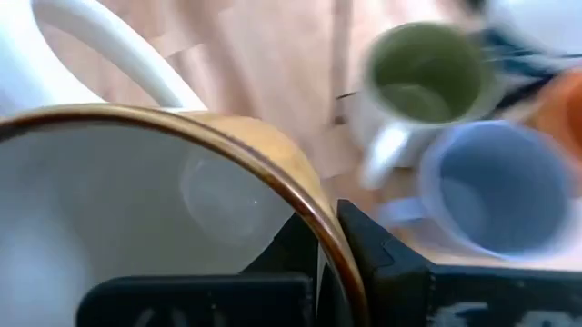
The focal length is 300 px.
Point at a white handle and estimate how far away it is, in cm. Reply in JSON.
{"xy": [388, 144], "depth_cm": 20.8}
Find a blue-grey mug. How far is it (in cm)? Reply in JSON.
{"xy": [489, 199], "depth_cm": 23.8}
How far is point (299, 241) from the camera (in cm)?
7.3
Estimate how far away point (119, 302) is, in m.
0.04
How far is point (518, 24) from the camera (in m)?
0.21
